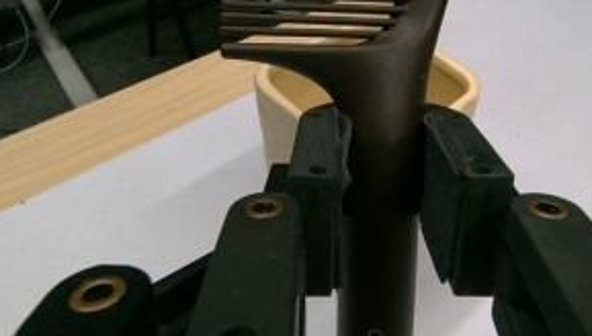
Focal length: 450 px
camera to the dark plastic comb at <367, 27> distance pls
Roughly is fine. I'd estimate 9cm.
Of point <568, 296> and point <95, 33>, which lies nearer to the camera? That would be point <568, 296>.
Estimate depth: point <564, 203>. Roughly is fine. 7cm.
Am I right that point <212, 123> is closer to the camera than point <279, 308>, or not? Reply YES or NO. NO
